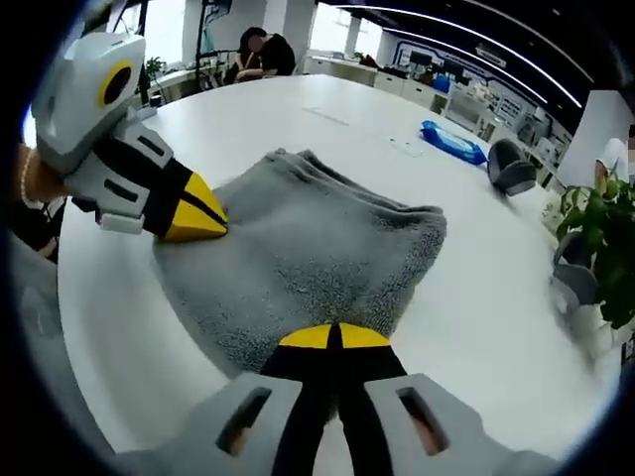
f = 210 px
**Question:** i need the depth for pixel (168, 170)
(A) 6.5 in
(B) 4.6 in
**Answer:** B

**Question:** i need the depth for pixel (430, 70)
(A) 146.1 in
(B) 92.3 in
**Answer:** A

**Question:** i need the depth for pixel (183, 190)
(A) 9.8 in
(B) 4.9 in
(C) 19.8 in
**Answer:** B

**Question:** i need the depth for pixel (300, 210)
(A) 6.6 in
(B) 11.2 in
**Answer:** A

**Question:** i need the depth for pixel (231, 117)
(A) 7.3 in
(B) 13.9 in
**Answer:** B

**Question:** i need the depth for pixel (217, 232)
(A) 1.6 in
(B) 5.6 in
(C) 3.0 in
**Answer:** B

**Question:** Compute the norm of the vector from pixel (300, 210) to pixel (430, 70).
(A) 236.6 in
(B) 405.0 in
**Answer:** A

